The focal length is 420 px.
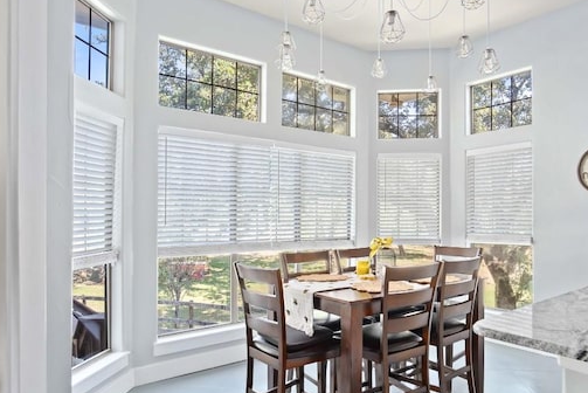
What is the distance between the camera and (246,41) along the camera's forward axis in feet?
13.0

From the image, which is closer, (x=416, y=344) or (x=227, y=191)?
(x=416, y=344)

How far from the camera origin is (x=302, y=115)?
173 inches

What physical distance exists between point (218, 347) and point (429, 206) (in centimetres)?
270

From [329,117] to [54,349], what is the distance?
3.92m

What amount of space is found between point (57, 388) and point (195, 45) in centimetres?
324

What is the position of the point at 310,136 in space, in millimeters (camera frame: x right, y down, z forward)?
(172, -608, 4303)

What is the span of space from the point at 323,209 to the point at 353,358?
234 centimetres

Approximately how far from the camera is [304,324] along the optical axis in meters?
2.39

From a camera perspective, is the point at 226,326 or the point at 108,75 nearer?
the point at 108,75

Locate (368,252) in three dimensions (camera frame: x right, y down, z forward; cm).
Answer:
(67, 50, 370)

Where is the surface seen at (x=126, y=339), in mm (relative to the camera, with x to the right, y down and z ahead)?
(-1256, 1083, 3199)

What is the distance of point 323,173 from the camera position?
4412 millimetres

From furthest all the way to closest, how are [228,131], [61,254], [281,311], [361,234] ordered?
1. [361,234]
2. [228,131]
3. [281,311]
4. [61,254]

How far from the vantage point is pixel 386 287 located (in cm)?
221

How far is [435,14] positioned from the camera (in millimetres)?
3891

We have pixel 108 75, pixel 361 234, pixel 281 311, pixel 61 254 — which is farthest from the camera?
pixel 361 234

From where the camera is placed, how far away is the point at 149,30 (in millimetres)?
3444

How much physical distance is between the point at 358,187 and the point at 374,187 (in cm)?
22

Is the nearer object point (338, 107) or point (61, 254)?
point (61, 254)

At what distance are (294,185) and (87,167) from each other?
6.28 ft

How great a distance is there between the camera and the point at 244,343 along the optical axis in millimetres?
3833

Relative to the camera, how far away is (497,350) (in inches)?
156
